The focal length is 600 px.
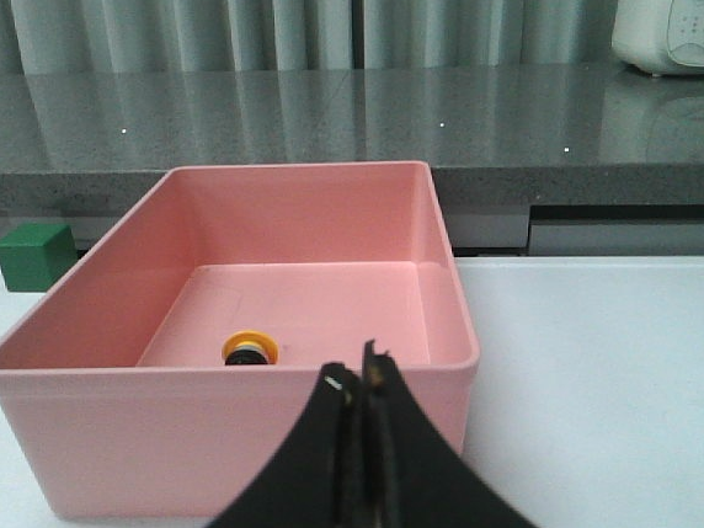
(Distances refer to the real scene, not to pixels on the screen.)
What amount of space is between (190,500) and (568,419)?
23.6cm

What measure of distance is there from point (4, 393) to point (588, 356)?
1.239 ft

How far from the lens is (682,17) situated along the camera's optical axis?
84.9 cm

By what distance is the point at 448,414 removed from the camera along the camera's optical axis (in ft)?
0.95

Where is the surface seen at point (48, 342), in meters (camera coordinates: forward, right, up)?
(0.349, -0.173, -0.045)

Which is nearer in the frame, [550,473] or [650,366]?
[550,473]

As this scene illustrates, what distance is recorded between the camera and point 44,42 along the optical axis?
3.819ft

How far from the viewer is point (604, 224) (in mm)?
594

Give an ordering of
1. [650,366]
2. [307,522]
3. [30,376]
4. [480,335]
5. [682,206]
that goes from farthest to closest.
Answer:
1. [682,206]
2. [480,335]
3. [650,366]
4. [30,376]
5. [307,522]

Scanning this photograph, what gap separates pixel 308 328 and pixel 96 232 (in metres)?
0.27

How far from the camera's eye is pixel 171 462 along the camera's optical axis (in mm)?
314

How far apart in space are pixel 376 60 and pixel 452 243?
0.64 metres

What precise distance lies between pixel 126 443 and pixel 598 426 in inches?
11.04

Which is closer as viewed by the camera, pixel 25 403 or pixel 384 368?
pixel 384 368

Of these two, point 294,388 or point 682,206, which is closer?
point 294,388

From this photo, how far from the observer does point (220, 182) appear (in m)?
0.56

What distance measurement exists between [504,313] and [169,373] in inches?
12.32

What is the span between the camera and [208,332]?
49.5 cm

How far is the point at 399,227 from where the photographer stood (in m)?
0.58

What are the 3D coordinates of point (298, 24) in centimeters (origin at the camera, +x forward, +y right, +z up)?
(113.1, -10.1, 45.3)

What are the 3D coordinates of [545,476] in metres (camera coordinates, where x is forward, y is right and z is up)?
(0.354, 0.110, -0.121)

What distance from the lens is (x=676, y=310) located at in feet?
1.67

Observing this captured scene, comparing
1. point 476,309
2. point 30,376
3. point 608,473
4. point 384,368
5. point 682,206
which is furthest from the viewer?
point 682,206
